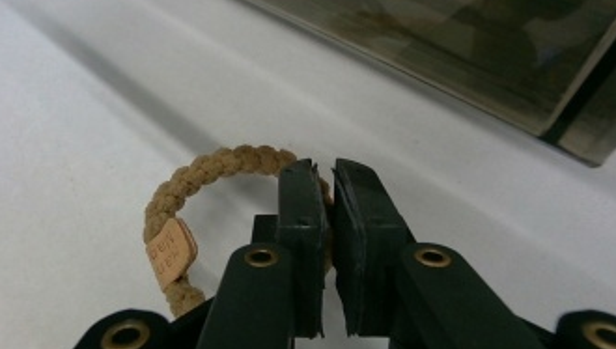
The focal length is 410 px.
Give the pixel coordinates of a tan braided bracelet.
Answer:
(204, 174)

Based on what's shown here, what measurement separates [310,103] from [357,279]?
0.093 m

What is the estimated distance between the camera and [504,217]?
0.126 meters

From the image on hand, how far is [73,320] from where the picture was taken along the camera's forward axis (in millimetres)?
123

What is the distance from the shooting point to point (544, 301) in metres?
0.114

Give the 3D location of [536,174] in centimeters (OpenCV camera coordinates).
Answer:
(7.3, 0.0, 13.2)

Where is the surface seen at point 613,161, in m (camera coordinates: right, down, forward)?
(0.096, -0.004, 0.132)

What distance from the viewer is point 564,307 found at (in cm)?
11.3

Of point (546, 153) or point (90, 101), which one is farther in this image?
point (90, 101)

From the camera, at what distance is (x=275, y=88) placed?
16.1 centimetres

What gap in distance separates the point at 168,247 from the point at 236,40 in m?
0.113

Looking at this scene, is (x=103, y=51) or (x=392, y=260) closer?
(x=392, y=260)

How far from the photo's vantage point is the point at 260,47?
0.569 ft

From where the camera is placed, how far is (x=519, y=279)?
11.7 centimetres

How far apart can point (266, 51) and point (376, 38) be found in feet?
0.372

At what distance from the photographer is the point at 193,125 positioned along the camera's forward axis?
0.156m

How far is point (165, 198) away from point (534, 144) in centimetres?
11.8

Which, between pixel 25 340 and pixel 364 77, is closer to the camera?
pixel 25 340
